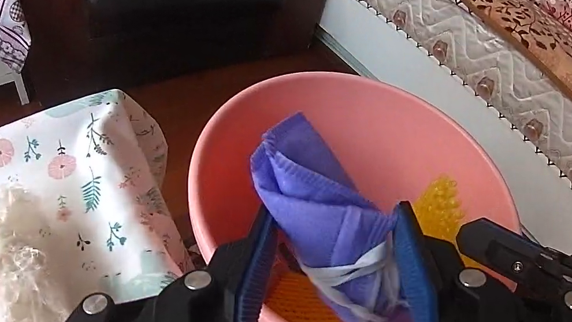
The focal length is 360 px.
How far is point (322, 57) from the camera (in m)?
1.227
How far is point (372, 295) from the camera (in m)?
0.115
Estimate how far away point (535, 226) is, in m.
0.782
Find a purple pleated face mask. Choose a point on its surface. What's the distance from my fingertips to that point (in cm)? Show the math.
Where the fingertips would meet: pixel (337, 217), depth ~ 13.1 cm
Purple pleated face mask: pixel (338, 236), depth ~ 11.1 cm
Ahead = object depth - fingertip depth = 11.1 - 13.1 = -2.0 cm
Right of the fingertips ~ 0.1 cm
Down from the fingertips ~ 0.1 cm
Straight-line distance = sqrt(ahead**2 + right**2 + down**2) = sqrt((-2.0)**2 + 0.1**2 + 0.1**2) = 2.0 cm
